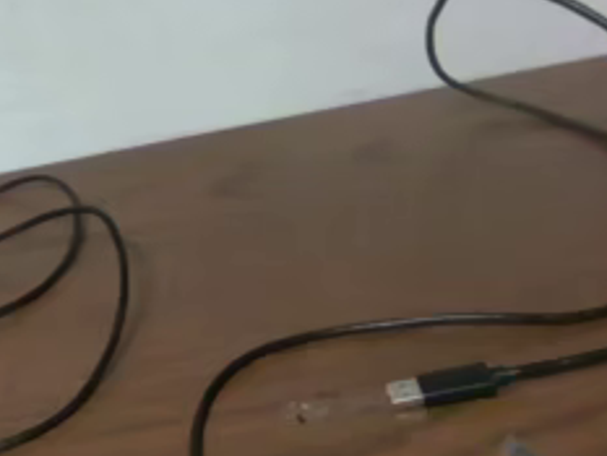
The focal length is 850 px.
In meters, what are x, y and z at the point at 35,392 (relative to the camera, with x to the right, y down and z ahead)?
(-0.125, 0.077, 0.381)

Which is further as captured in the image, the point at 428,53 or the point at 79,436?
the point at 428,53

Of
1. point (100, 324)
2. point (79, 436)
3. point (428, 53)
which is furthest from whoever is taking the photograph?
point (428, 53)

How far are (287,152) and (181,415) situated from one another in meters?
0.253

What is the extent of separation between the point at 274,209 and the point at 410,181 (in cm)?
7.8

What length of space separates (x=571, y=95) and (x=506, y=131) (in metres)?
0.058

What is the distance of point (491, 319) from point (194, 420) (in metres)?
0.139

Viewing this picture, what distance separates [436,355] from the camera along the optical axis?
383 mm

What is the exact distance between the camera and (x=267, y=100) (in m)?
0.602

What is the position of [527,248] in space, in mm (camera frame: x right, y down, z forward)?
(104, 11, 448)

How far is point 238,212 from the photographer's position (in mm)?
512

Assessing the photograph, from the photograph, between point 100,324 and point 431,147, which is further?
point 431,147

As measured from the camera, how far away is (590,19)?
61.6 centimetres

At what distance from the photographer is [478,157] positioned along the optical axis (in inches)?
21.05

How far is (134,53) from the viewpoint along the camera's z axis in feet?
1.874

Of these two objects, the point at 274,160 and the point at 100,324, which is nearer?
the point at 100,324

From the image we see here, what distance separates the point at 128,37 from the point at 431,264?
25.9cm

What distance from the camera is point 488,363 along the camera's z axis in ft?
1.238

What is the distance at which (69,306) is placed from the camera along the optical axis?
1.452 ft

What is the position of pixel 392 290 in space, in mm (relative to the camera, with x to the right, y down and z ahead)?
(40, 31, 428)

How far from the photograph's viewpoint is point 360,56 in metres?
0.599

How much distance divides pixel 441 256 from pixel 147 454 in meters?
0.185

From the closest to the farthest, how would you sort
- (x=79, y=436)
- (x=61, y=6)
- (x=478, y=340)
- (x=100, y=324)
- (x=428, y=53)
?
(x=79, y=436), (x=478, y=340), (x=100, y=324), (x=61, y=6), (x=428, y=53)
